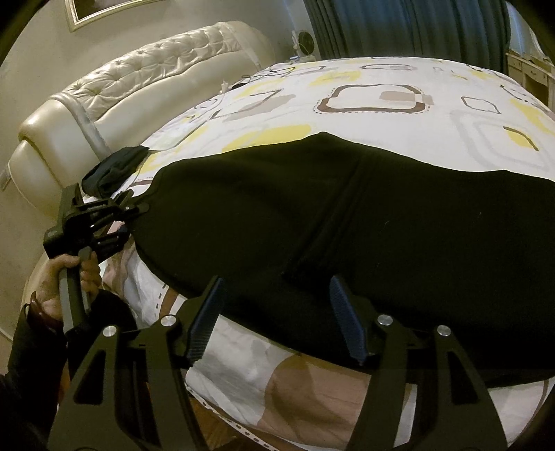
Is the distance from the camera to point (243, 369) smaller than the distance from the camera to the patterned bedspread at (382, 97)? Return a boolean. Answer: True
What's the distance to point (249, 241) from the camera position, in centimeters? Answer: 18.5 cm
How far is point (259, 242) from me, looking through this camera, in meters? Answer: 0.181 m
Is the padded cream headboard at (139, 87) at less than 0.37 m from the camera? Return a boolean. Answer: False
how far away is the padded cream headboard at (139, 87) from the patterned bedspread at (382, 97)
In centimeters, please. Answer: 111.9 cm
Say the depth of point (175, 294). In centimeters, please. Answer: 18.3 cm
